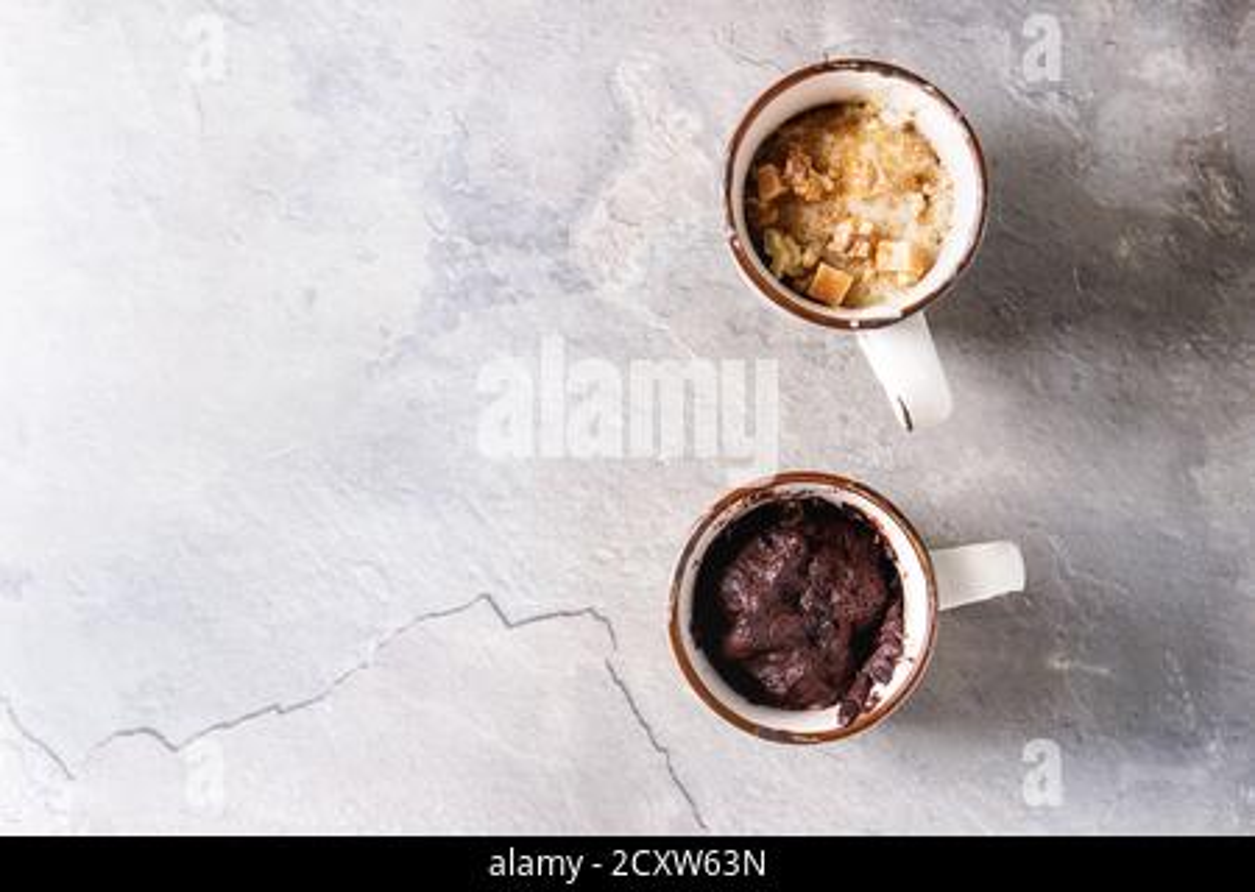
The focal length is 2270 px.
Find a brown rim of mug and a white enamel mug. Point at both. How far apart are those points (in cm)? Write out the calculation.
Brown rim of mug: pixel (762, 497), depth ≈ 71.1 cm
White enamel mug: pixel (902, 313), depth ≈ 69.5 cm
Difference in the image plane ≈ 7.0 cm
Depth difference = 71.1 − 69.5 = 1.6 cm
Straight-line distance = √(difference in the image plane² + depth difference²) = √(7.0² + 1.6²) = 7.2 cm
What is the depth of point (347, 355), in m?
0.78
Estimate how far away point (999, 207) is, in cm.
76.5
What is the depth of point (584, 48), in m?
0.77
